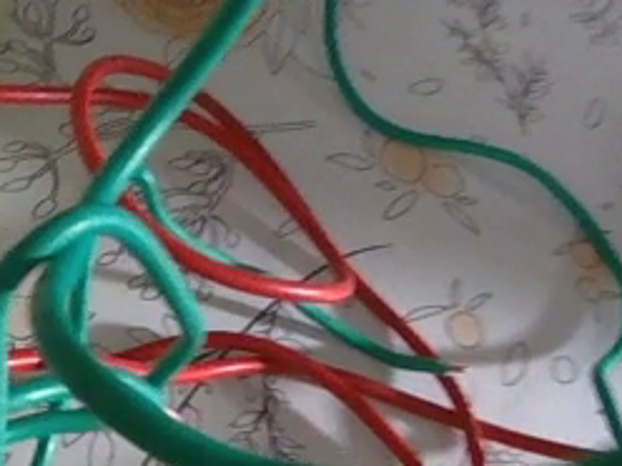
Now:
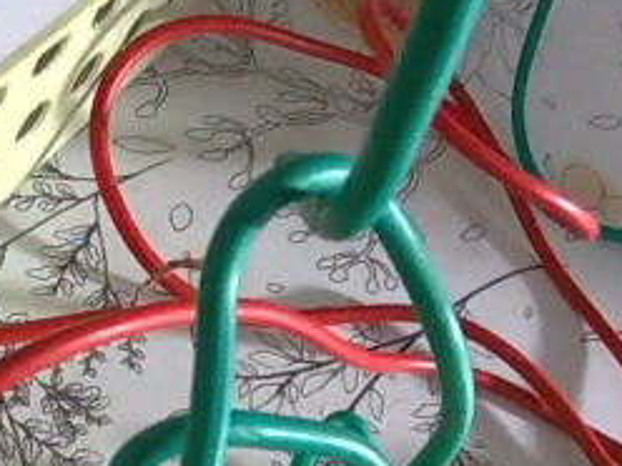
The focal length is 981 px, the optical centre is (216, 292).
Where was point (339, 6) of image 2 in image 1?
[144, 2]
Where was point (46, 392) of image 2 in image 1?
out of view
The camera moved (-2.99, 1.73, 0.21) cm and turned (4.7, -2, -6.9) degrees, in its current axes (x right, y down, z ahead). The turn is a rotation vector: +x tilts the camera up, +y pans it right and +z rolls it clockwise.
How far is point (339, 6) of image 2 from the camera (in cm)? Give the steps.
Match in image 1: (144, 2)
Lens distortion: small
With the camera's turn undone = (144, 2) rotated by (-4.7, 2, 6.9) degrees = (209, 83)
Parallax in x = 209 - 339 = -130 px
Pixels from centre = 209 - 216 = -7 px
Depth = (focal length * move right - pixels from centre * move ahead) / parallax = (981 * (-2.99) - (-7) * 0.21) / (-130) = (-2933.19 - (-1.47)) / (-130) = -2931.72 / (-130) = 22.6 cm
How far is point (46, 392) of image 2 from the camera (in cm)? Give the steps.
Match in image 1: out of view, so can't triangulate
Depth by eye: about 15.5 cm
